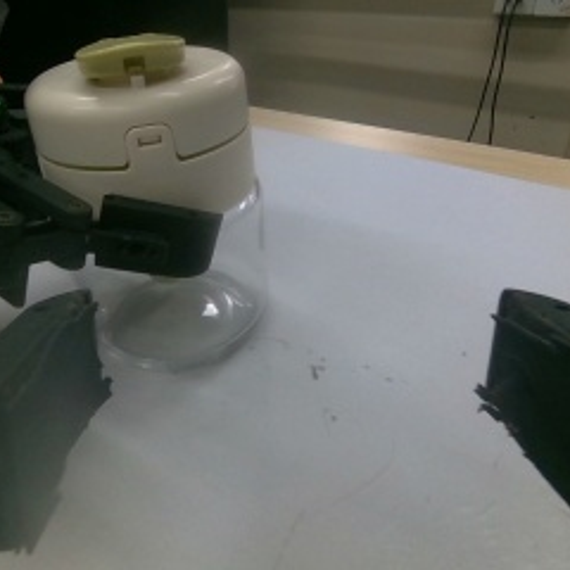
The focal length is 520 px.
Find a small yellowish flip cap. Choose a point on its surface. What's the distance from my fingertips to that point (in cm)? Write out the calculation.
Where the fingertips would meet: at (286, 324), depth ≈ 11.2 cm
Small yellowish flip cap: at (143, 53), depth ≈ 15.4 cm
Forward = object depth - fingertip depth = 15.4 - 11.2 = 4.2 cm
Right of the fingertips ≈ -3.9 cm
Down from the fingertips ≈ -7.8 cm
Total distance = sqrt(forward^2 + right^2 + down^2) = sqrt(4.2^2 + (-3.9)^2 + (-7.8)^2) = 9.7 cm
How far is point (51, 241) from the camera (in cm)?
14.6
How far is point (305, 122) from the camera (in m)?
0.52
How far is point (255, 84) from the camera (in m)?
1.66
